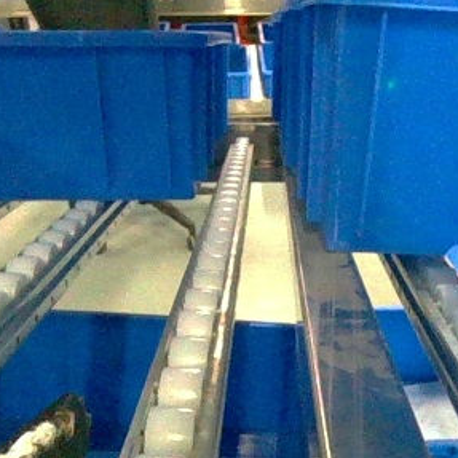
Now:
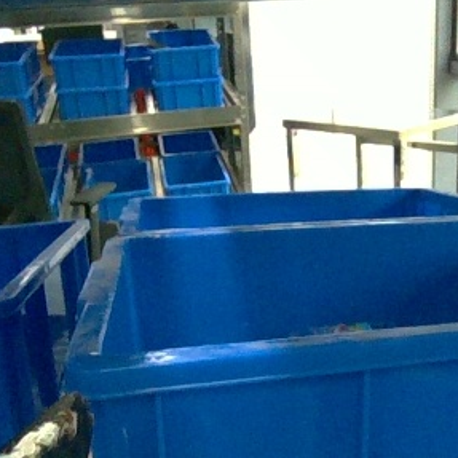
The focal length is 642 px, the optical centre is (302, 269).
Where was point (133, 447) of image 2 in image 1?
[359, 53]
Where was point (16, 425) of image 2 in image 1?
[192, 151]
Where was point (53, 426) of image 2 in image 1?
on the gripper
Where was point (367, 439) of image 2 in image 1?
out of view
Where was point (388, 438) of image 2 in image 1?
out of view
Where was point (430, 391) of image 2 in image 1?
out of view
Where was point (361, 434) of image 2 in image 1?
out of view
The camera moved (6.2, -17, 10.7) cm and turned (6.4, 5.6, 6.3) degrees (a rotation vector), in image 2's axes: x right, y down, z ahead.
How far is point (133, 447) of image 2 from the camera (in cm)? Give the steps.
Match in image 1: (359, 53)
Lens distortion: small
Without the rotation = (359, 53) rotated by (-6.4, -5.6, -6.3) degrees = (276, 129)
Shift in y = 129 - 447 = -318 px
Pixels from centre = 129 - 269 = -140 px
Depth = (focal length * move down - pixels from centre * move ahead) / shift = (642 * (-17) - (-140) * 10.7) / (-318) = (-10914 - (-1498)) / (-318) = -9416 / (-318) = 29.6 cm
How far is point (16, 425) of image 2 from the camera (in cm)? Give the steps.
Match in image 1: (192, 151)
Lens distortion: small
Without the rotation = (192, 151) rotated by (-6.4, -5.6, -6.3) degrees = (119, 238)
Shift in y = 238 - 425 = -187 px
Pixels from centre = 238 - 269 = -31 px
Depth = (focal length * move down - pixels from centre * move ahead) / shift = (642 * (-17) - (-31) * 10.7) / (-187) = (-10914 - (-331.7)) / (-187) = -10582.3 / (-187) = 56.6 cm
